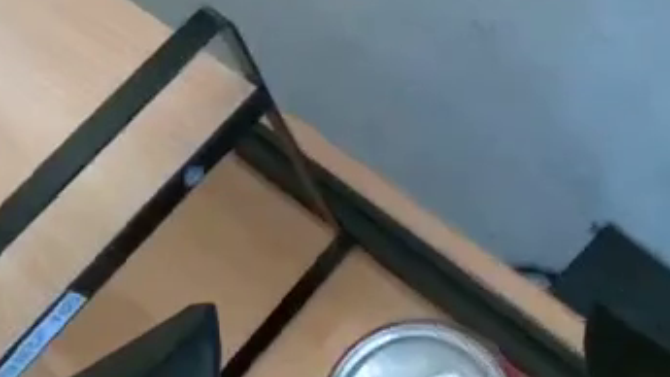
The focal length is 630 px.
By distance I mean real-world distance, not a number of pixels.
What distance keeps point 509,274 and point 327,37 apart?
1210 millimetres

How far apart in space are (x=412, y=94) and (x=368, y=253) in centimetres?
104.3

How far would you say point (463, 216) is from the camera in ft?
3.881

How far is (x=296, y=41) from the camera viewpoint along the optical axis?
143.9 centimetres

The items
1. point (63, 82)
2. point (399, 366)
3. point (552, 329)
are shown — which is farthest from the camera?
point (63, 82)

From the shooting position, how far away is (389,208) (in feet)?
0.983

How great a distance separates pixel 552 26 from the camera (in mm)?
1320

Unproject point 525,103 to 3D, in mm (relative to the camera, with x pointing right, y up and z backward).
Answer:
(375, 165, -1256)

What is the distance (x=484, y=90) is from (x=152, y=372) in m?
1.272

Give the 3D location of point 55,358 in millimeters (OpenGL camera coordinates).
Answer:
(-144, -88, -321)

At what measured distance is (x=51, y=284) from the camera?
0.337m

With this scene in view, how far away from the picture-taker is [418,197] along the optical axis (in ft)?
3.999

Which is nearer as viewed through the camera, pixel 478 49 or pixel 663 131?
pixel 663 131

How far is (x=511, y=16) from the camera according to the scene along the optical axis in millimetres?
1351

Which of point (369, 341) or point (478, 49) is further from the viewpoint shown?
point (478, 49)

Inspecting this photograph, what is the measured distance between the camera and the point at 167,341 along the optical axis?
0.087 m

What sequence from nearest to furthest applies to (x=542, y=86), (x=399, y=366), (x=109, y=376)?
(x=109, y=376) → (x=399, y=366) → (x=542, y=86)

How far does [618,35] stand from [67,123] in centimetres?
118.5

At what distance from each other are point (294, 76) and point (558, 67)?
54.8 cm

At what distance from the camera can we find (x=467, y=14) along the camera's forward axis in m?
1.375

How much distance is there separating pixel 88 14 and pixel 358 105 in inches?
36.90

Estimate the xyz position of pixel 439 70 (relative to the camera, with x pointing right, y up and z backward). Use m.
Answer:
(0.217, 0.241, -1.328)

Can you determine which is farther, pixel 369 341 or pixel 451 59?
pixel 451 59
